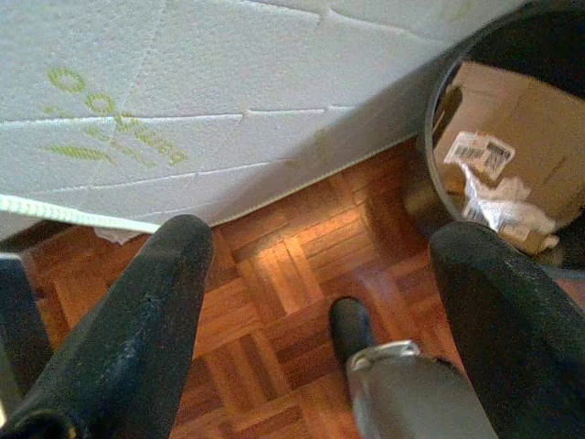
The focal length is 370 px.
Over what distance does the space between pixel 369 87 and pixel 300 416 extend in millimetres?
545

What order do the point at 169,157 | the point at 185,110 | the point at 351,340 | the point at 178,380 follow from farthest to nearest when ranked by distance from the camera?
the point at 351,340
the point at 169,157
the point at 185,110
the point at 178,380

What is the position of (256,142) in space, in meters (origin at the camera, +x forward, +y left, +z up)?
(0.390, 0.041, 0.079)

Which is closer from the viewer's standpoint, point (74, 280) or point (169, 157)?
point (169, 157)

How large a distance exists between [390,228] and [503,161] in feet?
0.710

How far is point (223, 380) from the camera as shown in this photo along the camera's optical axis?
666mm

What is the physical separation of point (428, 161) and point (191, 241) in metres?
0.328

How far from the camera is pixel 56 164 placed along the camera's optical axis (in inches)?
10.13

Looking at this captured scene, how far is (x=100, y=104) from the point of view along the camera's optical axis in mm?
218

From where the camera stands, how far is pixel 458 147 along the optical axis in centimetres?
51.1

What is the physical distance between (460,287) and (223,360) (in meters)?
0.655

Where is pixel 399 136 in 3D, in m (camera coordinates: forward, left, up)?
(0.643, -0.181, 0.141)

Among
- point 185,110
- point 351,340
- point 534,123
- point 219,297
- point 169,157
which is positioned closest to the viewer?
point 185,110

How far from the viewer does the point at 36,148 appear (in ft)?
0.758

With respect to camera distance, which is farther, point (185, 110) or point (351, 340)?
point (351, 340)

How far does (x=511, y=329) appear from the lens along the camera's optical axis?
0.066 m

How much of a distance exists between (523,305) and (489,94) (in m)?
0.479

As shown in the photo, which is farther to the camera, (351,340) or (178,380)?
(351,340)

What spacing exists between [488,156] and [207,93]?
0.412 metres

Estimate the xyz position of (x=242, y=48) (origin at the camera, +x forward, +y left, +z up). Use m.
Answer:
(0.231, 0.033, 0.106)

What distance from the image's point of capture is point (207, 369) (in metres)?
0.672

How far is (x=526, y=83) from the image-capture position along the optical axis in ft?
1.517

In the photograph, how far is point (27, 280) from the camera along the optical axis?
2.376ft
